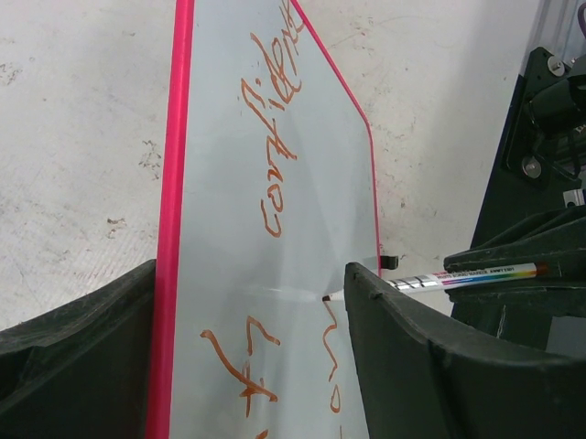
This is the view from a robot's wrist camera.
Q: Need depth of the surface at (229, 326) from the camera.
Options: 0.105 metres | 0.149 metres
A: 0.149 metres
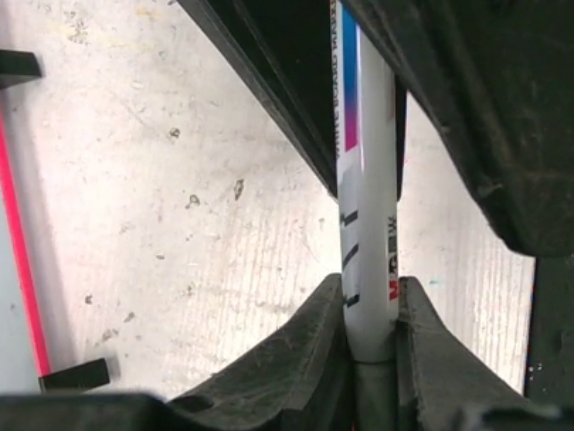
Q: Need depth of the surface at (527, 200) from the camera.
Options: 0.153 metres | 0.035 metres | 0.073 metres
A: 0.073 metres
